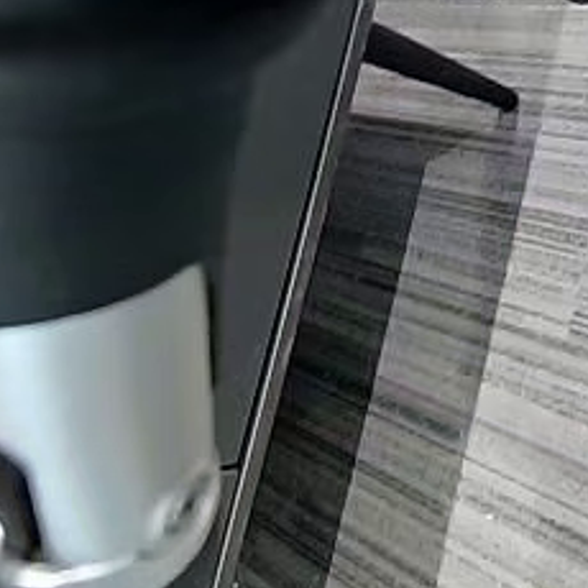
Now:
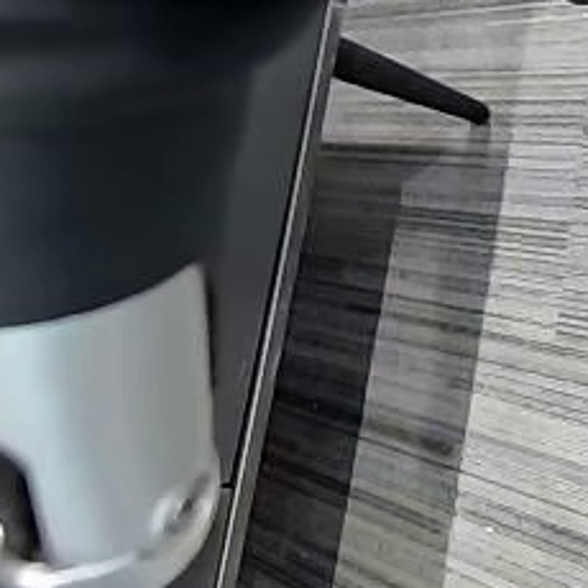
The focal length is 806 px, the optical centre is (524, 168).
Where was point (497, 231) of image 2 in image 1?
[517, 221]
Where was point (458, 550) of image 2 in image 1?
[457, 533]
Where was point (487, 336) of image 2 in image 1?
[499, 325]
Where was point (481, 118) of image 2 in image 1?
[510, 105]
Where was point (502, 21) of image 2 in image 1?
[537, 6]
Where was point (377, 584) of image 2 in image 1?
[375, 555]
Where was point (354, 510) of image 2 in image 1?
[358, 481]
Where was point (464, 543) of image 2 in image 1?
[463, 527]
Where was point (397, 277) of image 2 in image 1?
[415, 257]
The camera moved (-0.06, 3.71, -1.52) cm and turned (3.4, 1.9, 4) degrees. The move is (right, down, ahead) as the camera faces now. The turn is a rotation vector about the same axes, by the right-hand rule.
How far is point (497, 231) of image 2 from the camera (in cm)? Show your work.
In image 1: (517, 221)
Lens distortion: small
Corrected for the turn = (517, 221) rotated by (-3.4, -1.9, -4) degrees = (496, 271)
Disparity in y = 271 − 231 = 40 px
Pixels from centre = 271 − 168 = 103 px
Depth = (focal length × move down − pixels from centre × move ahead) ÷ disparity = (806 × 3.71 − 103 × (-1.52)) ÷ 40 = (2990.26 − (-156.56)) ÷ 40 = 3146.82 ÷ 40 = 78.7 cm
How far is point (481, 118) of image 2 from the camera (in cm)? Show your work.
In image 1: (510, 105)
Lens distortion: small
Corrected for the turn = (510, 105) rotated by (-3.4, -1.9, -4) degrees = (481, 155)
Disparity in y = 155 − 118 = 37 px
Pixels from centre = 155 − 168 = -13 px
Depth = (focal length × move down − pixels from centre × move ahead) ÷ disparity = (806 × 3.71 − (-13) × (-1.52)) ÷ 37 = (2990.26 − 19.76) ÷ 37 = 2970.5 ÷ 37 = 80.3 cm
